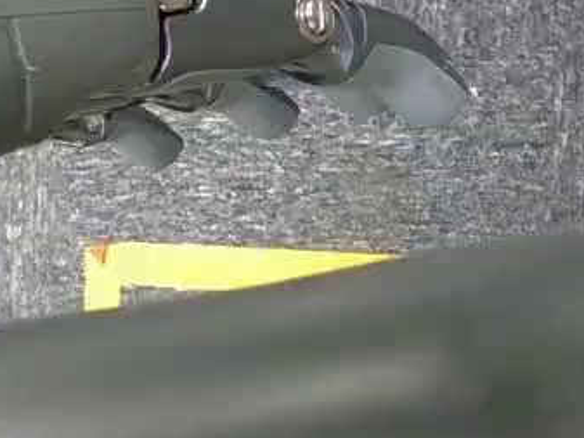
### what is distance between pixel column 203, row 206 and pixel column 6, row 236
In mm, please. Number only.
240

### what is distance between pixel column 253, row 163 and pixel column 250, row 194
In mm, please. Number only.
28

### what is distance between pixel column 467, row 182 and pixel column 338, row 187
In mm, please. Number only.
107

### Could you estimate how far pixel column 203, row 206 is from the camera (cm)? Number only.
69.0

